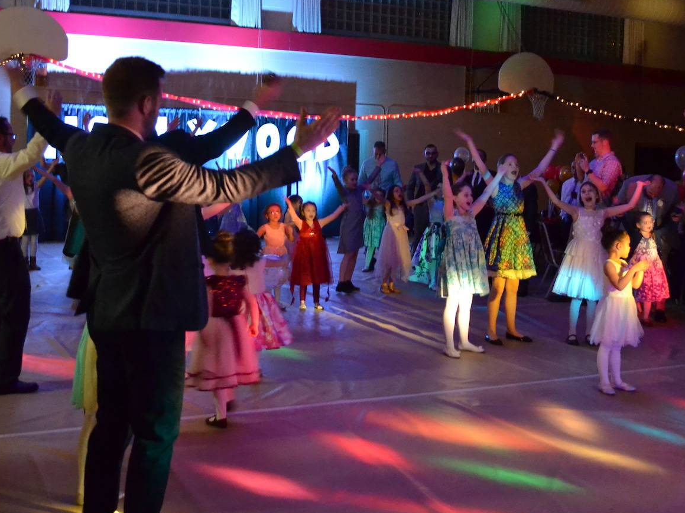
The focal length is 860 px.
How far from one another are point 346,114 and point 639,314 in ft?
23.0

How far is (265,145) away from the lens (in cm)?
1347

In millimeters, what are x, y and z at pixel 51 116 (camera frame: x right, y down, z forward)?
(-1121, -542, 3300)

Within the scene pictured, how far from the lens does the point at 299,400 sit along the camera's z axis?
5.13m

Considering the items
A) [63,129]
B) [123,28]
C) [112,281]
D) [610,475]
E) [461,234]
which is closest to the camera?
[112,281]

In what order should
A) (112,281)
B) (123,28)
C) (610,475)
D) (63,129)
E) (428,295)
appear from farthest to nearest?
1. (123,28)
2. (428,295)
3. (610,475)
4. (63,129)
5. (112,281)

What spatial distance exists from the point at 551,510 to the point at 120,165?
87.6 inches

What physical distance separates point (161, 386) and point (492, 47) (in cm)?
1383

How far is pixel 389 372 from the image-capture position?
19.2 ft

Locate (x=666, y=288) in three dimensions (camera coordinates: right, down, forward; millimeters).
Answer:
(3021, 301, 8040)

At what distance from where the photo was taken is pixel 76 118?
41.5 feet

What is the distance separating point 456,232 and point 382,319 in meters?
1.72

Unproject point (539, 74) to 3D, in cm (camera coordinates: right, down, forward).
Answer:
(262, -241, 1129)

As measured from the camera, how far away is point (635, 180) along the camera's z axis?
775 centimetres

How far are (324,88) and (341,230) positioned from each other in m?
5.36

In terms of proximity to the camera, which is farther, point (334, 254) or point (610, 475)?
point (334, 254)

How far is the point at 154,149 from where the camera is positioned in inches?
98.3

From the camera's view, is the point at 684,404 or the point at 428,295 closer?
the point at 684,404

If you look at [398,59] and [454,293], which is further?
[398,59]

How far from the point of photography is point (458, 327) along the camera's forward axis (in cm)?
714

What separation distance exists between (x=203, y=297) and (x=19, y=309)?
263 cm

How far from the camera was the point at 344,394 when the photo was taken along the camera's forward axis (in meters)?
5.30

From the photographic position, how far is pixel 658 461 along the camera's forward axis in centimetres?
421
